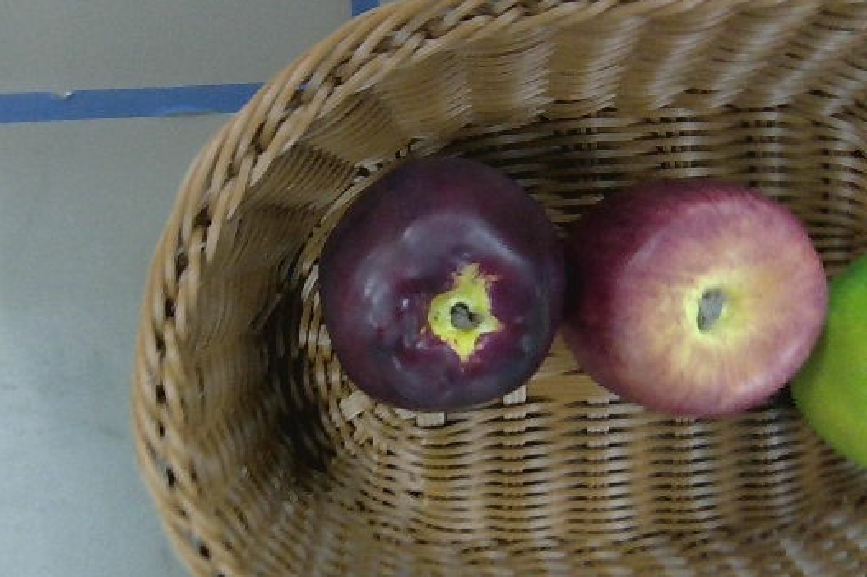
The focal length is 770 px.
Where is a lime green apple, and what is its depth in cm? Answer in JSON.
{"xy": [828, 387], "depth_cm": 26.0}
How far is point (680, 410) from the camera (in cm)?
24.8
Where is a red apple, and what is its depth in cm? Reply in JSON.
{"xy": [696, 308], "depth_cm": 22.7}
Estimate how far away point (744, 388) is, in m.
0.237
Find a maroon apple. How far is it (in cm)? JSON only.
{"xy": [441, 267], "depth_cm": 21.8}
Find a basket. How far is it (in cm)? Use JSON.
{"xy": [441, 567], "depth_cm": 30.1}
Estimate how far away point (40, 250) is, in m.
0.299
